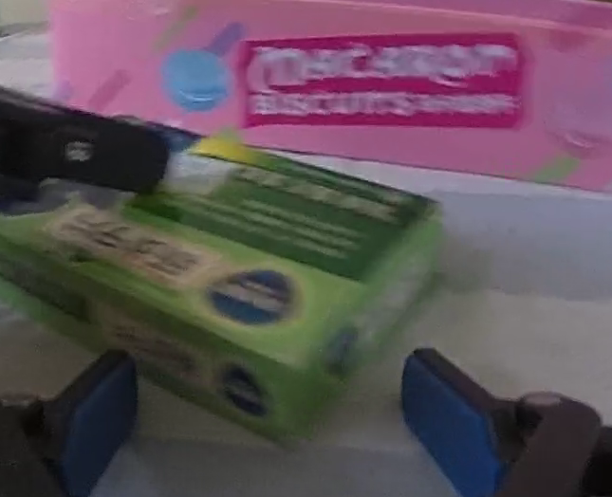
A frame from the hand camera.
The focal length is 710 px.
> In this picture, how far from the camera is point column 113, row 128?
156mm
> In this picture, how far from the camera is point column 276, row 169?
182mm
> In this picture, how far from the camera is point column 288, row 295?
140mm
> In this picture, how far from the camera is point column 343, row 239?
156mm
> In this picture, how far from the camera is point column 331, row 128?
273mm
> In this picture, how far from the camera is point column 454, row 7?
239mm
